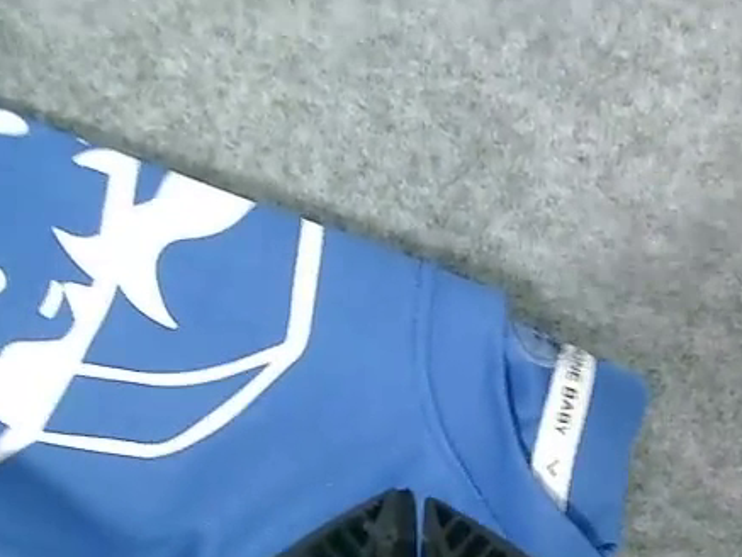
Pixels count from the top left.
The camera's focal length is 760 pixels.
Could the gripper sweep through the whole right half of the photo and hit the part of the blue shirt @ x=167, y=372?
[A] no
[B] yes
A
Hit the blue shirt @ x=167, y=372 sideways toward the nearest side edge of the frame. Which way is that, left or right?
[A] right
[B] left
B
